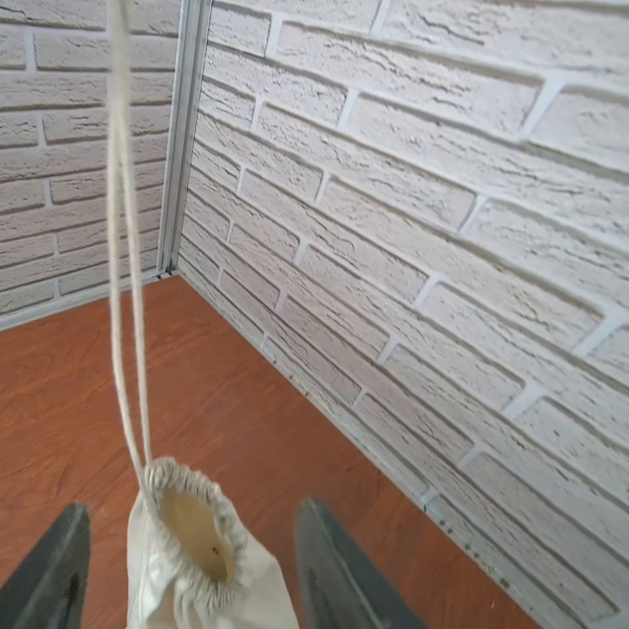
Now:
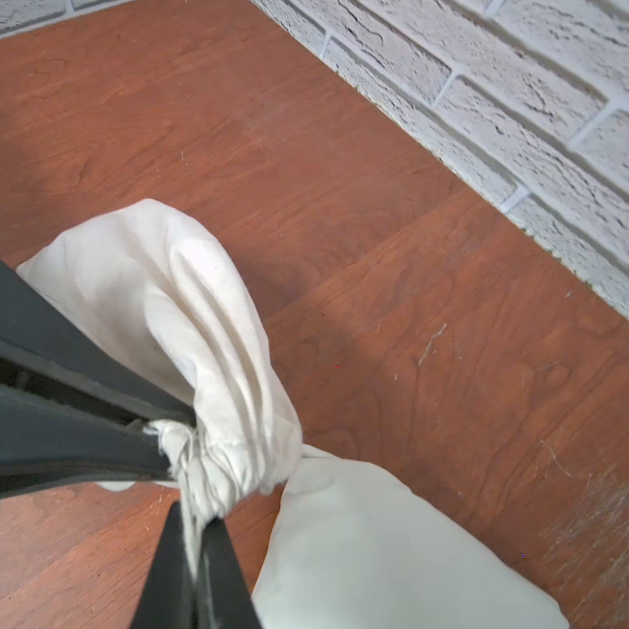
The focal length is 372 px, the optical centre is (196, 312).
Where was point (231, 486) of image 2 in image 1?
moved
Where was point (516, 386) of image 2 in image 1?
out of view
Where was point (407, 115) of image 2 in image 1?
[333, 407]
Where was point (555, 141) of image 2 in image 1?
[447, 460]
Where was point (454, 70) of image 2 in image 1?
[363, 389]
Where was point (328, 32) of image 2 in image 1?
[265, 333]
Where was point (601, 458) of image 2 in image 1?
out of view
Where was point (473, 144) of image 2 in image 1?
[388, 444]
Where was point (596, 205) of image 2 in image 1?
[491, 516]
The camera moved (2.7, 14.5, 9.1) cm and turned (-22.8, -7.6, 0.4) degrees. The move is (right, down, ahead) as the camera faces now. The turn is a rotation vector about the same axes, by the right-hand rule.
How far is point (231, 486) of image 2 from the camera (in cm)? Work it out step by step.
Same point in image 1: it moved, so can't triangulate
Depth by eye ≈ 9.7 cm
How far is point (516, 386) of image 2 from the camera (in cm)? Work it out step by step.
Same point in image 1: out of view, so can't triangulate
Depth by eye ≈ 32.5 cm
